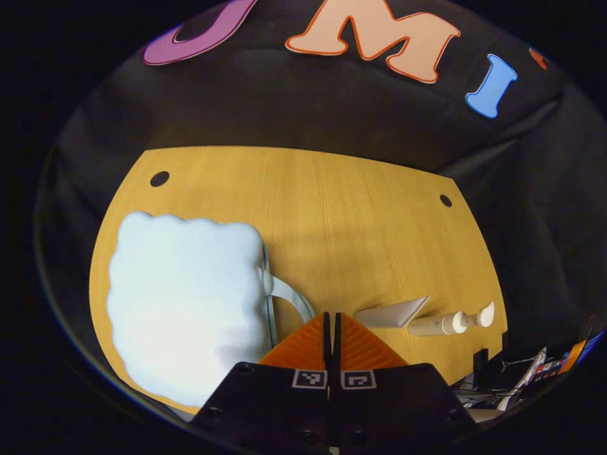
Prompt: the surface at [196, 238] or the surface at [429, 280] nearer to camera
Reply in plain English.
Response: Pretty sure it's the surface at [196, 238].

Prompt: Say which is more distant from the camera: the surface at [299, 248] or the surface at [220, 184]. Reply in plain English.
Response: Looks like the surface at [220, 184].

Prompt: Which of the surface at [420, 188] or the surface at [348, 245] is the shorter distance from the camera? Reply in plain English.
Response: The surface at [348, 245] is nearer.

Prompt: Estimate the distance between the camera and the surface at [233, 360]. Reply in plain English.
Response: The surface at [233, 360] sits about 5.6 inches away.

